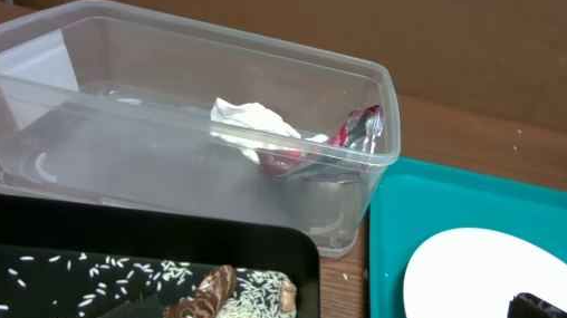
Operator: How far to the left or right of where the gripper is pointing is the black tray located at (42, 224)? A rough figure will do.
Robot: 20 cm left
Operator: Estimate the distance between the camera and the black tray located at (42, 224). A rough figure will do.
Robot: 24 cm
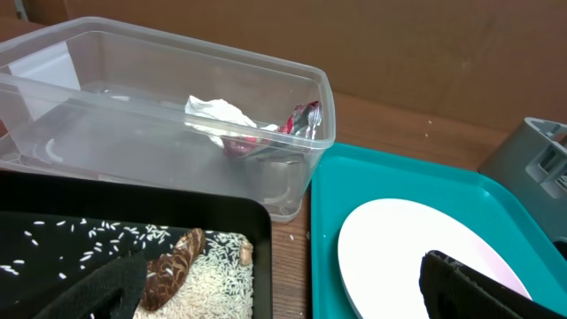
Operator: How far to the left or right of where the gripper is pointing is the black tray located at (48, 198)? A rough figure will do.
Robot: 20 cm left
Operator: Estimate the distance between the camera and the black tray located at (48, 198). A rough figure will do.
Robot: 24 cm
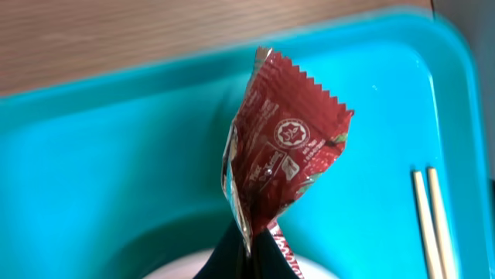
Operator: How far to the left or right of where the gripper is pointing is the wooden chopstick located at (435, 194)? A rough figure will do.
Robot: 13 cm right
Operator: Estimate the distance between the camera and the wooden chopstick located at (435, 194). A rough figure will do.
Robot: 17 cm
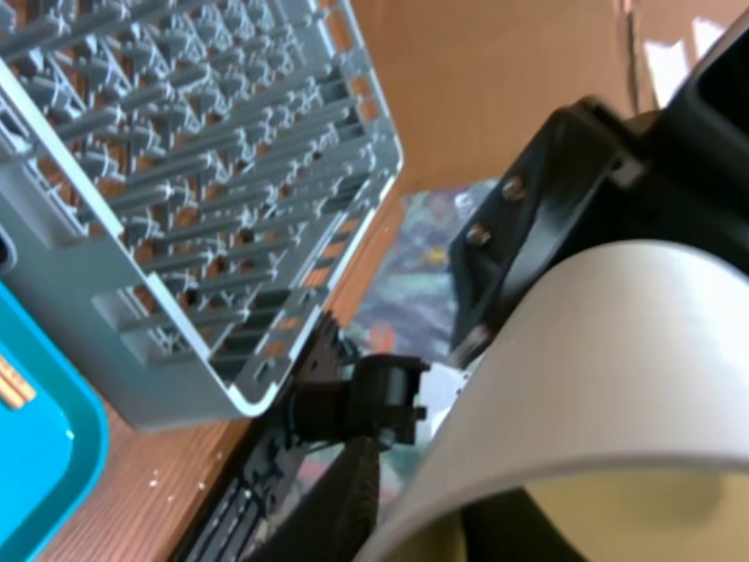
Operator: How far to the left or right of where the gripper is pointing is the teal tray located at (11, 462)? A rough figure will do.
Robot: 25 cm left
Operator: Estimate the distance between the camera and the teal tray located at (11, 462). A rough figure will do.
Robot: 30 cm
